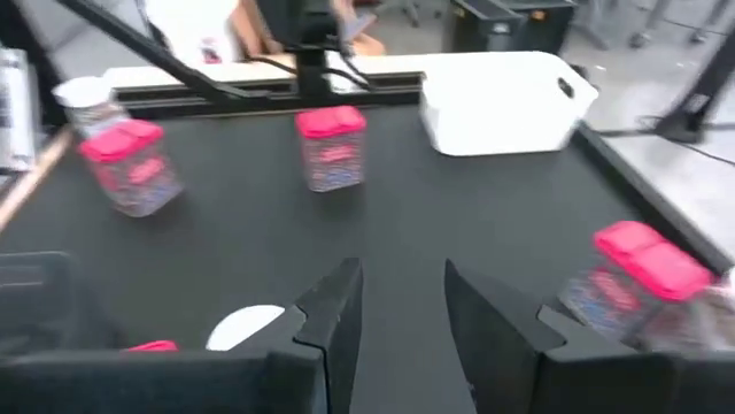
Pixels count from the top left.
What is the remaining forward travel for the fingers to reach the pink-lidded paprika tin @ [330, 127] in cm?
about 30 cm

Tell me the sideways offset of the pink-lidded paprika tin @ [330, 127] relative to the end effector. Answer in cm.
left by 5 cm

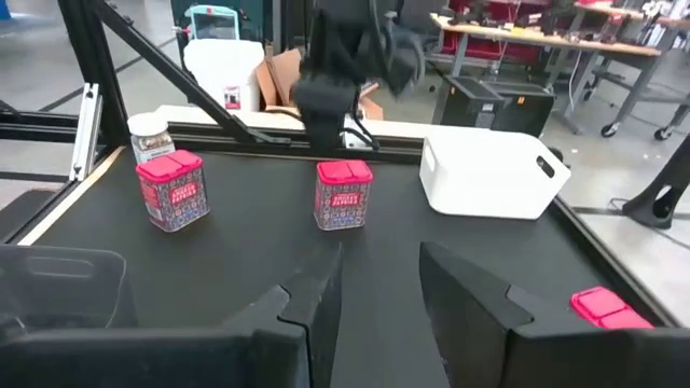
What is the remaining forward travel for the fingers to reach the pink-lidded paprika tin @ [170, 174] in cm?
about 29 cm

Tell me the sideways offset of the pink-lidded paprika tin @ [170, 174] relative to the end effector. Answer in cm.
left by 21 cm

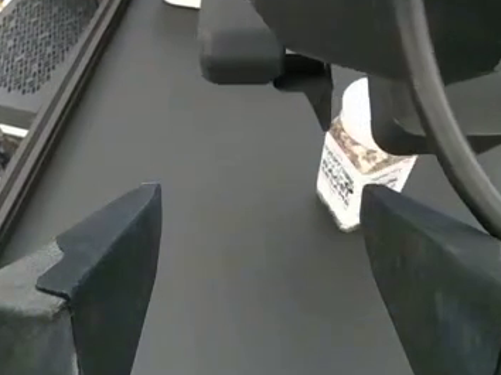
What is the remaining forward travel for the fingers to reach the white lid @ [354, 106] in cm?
about 15 cm

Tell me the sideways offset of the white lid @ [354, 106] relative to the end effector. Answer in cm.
right by 6 cm

